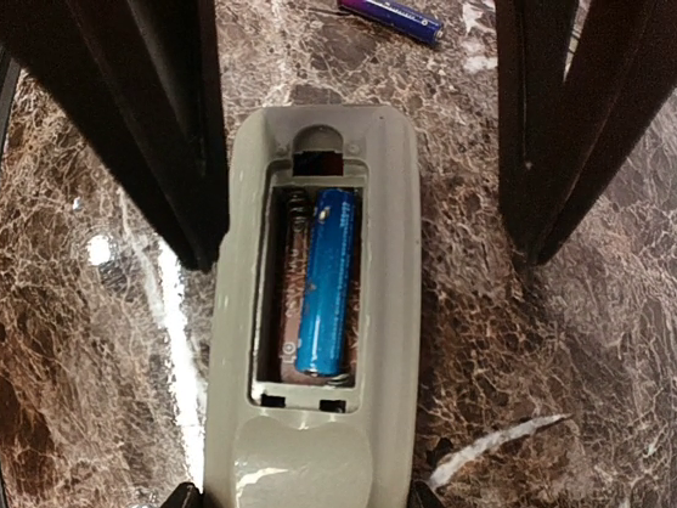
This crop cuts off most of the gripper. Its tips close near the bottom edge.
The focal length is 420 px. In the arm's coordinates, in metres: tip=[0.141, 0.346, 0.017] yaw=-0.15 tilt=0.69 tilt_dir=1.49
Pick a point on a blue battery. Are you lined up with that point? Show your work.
Blue battery: at (321, 328)
Where the gripper would land if lowered straight down: (302, 504)
Error right in the image ≈ 0.005 m
Error up in the image ≈ 0.041 m
Image right, in the arm's axes = (cos(yaw), sin(yaw)) = (cos(-0.15), sin(-0.15)) = (0.989, -0.149)
Image up, in the arm's axes = (-sin(yaw), cos(yaw)) = (0.149, 0.989)
Move = error right × image right + error up × image up = 0.005 × (0.989, -0.149) + 0.041 × (0.149, 0.989) = (0.011, 0.040) m
New position = tip + move = (0.141, 0.346) + (0.011, 0.040) = (0.152, 0.386) m
Length of the move = √(0.011² + 0.040²) = 0.041 m
Lined up (within 0.02 m)? 0.041 ≥ 0.02, so no
